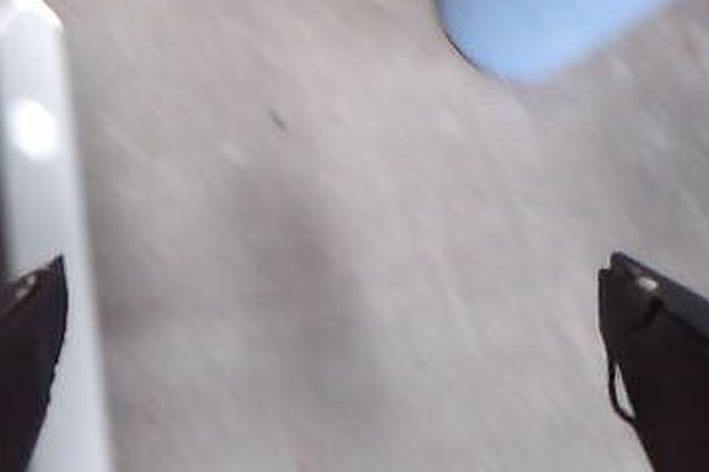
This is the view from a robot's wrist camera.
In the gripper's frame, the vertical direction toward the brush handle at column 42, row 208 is down.
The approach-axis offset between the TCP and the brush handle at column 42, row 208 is 10.3cm.
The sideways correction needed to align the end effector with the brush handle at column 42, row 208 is 7.8cm to the left.
